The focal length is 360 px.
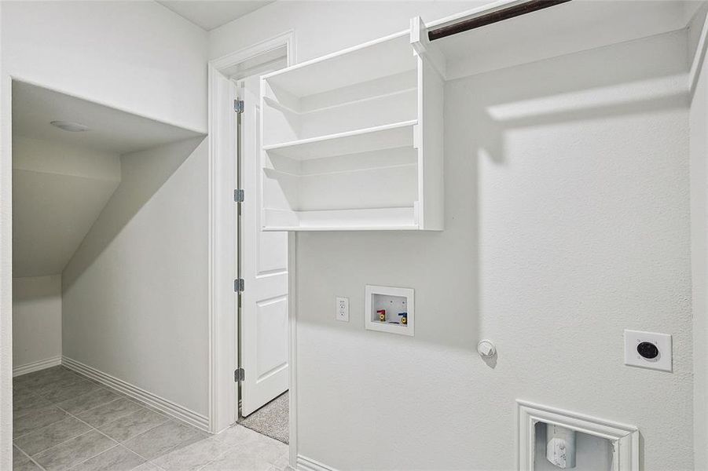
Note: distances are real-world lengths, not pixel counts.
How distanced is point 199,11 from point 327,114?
1100 mm

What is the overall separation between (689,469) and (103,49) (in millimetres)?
2870

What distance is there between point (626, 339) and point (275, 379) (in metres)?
2.29

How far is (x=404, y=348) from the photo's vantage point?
1557 mm

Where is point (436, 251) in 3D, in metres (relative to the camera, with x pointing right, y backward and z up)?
(0.34, -1.47, -0.07)

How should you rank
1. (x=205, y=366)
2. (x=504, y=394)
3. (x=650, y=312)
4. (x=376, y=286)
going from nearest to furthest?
(x=650, y=312) < (x=504, y=394) < (x=376, y=286) < (x=205, y=366)

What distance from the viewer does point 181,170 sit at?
94.3 inches

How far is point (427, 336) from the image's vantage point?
1501 millimetres

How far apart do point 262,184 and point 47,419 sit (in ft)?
7.93

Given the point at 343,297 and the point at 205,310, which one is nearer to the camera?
the point at 343,297

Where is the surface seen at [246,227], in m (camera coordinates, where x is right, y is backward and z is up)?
(-0.73, -2.40, 0.06)

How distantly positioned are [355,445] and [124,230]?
7.77 feet

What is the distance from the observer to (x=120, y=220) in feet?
9.32

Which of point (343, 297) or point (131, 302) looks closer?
point (343, 297)

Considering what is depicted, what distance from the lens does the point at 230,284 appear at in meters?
2.32

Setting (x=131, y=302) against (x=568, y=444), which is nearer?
(x=568, y=444)

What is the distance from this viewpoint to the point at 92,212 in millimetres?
2973

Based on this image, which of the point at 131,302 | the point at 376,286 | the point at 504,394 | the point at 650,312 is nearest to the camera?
the point at 650,312

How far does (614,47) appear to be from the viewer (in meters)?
1.16

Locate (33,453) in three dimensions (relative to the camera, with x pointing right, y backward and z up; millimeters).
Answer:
(-1871, -2076, -1273)

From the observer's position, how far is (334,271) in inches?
68.4

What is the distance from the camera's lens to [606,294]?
46.6 inches

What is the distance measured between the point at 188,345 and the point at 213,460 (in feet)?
2.35
